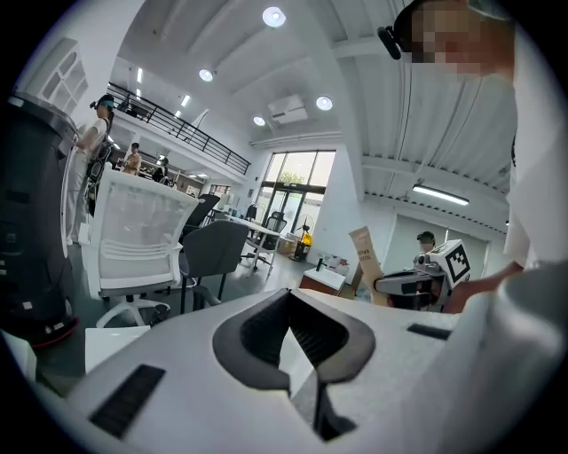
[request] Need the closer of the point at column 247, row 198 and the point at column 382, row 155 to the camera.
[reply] The point at column 382, row 155.
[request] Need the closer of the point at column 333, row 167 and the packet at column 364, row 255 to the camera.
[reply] The packet at column 364, row 255.
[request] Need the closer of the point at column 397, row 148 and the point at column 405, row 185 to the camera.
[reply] The point at column 397, row 148.
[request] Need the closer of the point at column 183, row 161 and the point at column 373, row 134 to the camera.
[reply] The point at column 373, row 134.
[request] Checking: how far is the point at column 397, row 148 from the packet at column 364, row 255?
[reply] 7.9 ft.
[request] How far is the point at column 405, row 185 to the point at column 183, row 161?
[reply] 23.1 ft.
